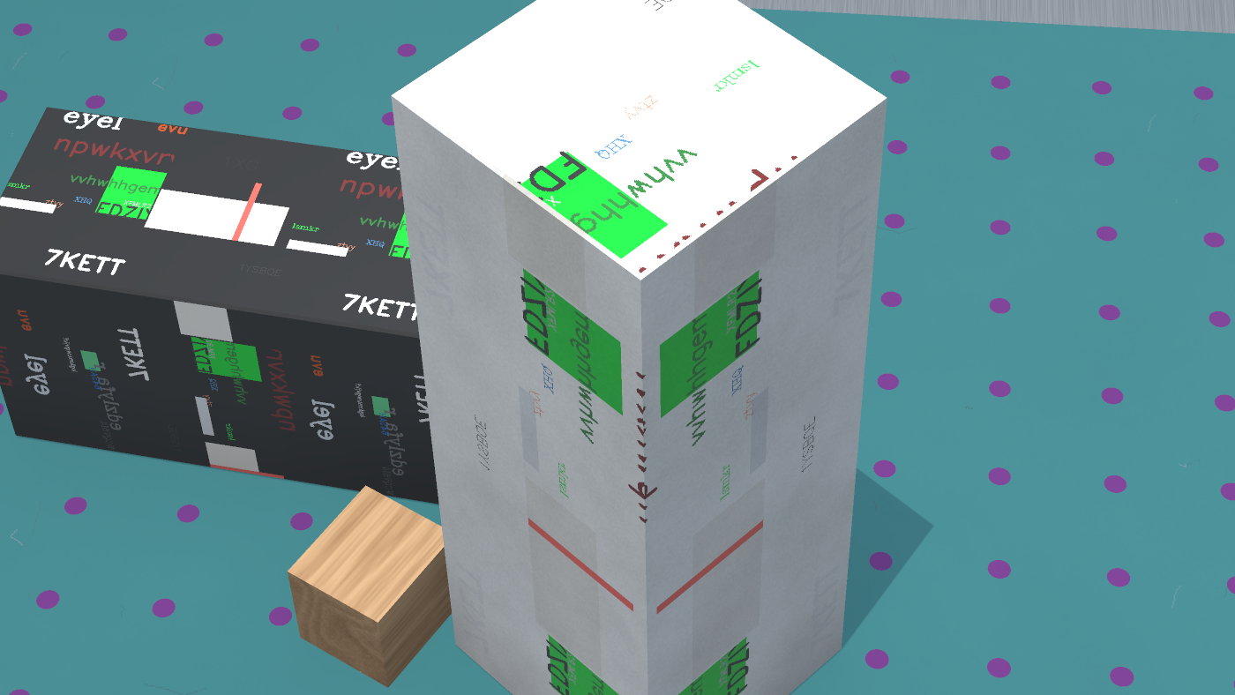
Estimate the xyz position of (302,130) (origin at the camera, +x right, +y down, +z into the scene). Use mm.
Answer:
(-103, -71, 838)

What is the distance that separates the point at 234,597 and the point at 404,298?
0.330ft

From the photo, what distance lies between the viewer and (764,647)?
662 mm

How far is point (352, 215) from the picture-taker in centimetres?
71.0

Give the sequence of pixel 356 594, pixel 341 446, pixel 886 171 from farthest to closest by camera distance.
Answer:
pixel 886 171, pixel 341 446, pixel 356 594

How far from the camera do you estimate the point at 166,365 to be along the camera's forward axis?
714 millimetres

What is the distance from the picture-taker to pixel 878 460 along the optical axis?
0.744 metres

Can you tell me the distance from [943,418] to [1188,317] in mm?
86

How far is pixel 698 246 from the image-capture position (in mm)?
521

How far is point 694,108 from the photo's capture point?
0.542m

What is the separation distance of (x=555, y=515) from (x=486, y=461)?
2.4 cm

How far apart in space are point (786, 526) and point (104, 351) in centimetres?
20.7

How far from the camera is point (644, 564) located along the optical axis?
1.920ft

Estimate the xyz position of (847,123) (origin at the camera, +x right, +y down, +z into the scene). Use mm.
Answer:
(48, -47, 539)

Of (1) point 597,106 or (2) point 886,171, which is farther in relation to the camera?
(2) point 886,171

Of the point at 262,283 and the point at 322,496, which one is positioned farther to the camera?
the point at 322,496

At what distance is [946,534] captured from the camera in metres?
0.727
